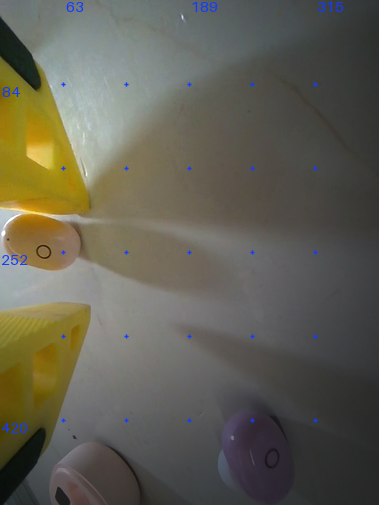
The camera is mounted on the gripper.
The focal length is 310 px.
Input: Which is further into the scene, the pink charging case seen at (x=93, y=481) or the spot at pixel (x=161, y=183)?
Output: The pink charging case seen at (x=93, y=481) is further.
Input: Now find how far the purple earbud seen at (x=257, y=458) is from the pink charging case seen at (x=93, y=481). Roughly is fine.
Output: The distance is about 9 cm.
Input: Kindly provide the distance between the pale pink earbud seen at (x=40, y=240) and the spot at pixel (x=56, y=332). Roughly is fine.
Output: 3 cm or so.
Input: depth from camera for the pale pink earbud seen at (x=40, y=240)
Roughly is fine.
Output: Estimated at 9 cm.
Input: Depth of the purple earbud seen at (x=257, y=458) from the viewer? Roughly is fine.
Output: The camera is 7 cm from the purple earbud seen at (x=257, y=458).
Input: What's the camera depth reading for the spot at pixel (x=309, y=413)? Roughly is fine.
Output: The camera is 7 cm from the spot at pixel (x=309, y=413).
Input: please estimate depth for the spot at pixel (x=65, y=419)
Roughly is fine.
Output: I'd estimate 15 cm.
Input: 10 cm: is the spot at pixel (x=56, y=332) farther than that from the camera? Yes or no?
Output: No
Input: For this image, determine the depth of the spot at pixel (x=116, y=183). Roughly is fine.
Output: Around 8 cm.
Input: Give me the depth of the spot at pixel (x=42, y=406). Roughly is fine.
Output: Maybe 6 cm.
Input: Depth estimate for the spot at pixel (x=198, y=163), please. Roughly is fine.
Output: Around 7 cm.
